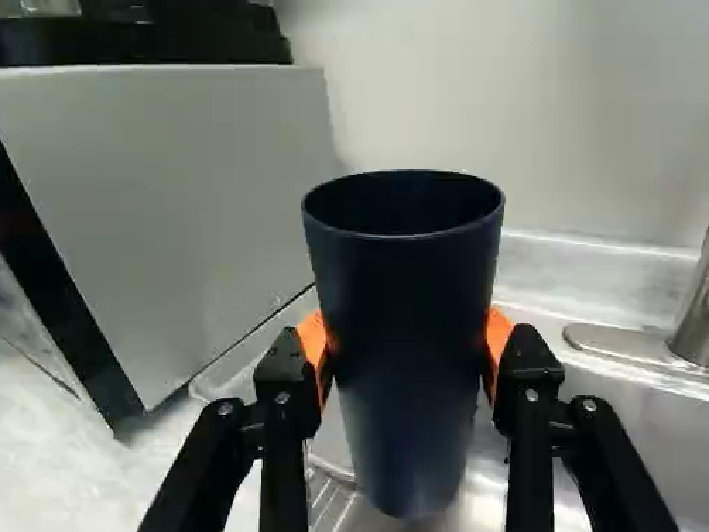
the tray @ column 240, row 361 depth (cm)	43.7
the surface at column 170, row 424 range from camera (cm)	37.7
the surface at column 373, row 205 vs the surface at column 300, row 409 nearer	surface at column 300, row 409
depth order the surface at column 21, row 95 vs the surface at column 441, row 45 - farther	surface at column 441, row 45
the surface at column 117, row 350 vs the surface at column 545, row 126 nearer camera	surface at column 117, row 350
